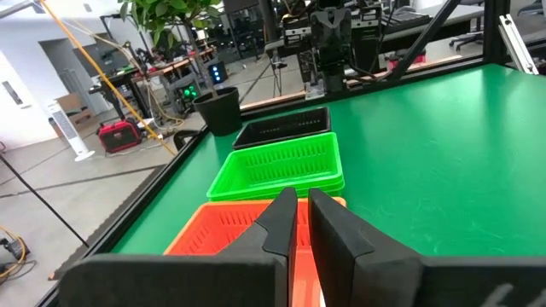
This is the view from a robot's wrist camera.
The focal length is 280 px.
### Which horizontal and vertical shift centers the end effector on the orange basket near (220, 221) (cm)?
left by 6.8 centimetres, then down by 10.8 centimetres

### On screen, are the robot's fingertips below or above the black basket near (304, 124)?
below

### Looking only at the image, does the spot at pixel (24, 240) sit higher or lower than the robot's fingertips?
lower

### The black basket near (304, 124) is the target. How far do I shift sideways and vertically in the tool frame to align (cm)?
right by 4.0 centimetres, then down by 5.8 centimetres

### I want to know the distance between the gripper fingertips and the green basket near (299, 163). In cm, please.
about 28.0 centimetres

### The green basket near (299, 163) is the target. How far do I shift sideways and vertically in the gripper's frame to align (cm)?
right by 2.2 centimetres, then down by 8.6 centimetres

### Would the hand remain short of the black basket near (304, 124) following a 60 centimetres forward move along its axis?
no

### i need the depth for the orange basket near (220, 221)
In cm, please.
about 29.1 centimetres

